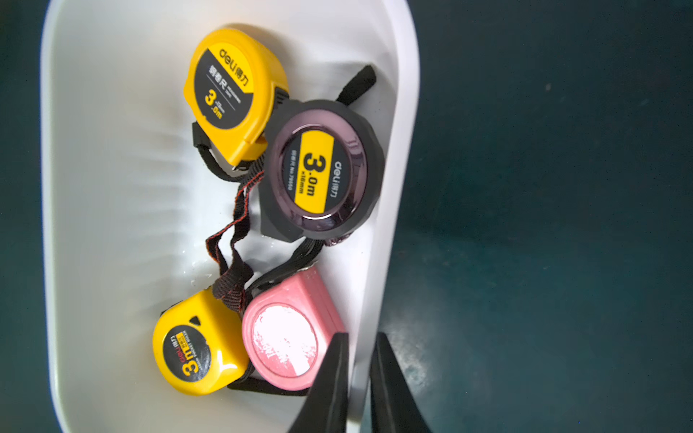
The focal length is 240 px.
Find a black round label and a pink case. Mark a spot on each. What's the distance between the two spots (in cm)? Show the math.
Black round label: at (186, 349), depth ≈ 14.4 cm
Pink case: at (292, 322), depth ≈ 13.1 cm
Gap in the image plane ≈ 7.0 cm
Depth gap = 14.4 - 13.1 = 1.3 cm
Straight-line distance = √(gap in the image plane² + depth gap²) = √(7.0² + 1.3²) = 7.1 cm
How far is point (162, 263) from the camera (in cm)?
15.8
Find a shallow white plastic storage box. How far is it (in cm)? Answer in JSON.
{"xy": [135, 202], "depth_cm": 14.4}
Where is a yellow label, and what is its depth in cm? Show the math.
Location: (316, 140)
Edge pixels: (298, 169), (329, 173)
Size in pixels = √((329 - 298)² + (173 - 169)²) = 31 px
Physical size ≈ 1.4 cm
Distance from the camera = focal length · physical size / size in pixels = 240 · 1.4 / 31 = 10.8 cm
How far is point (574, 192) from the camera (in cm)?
12.4
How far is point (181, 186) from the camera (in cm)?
15.9
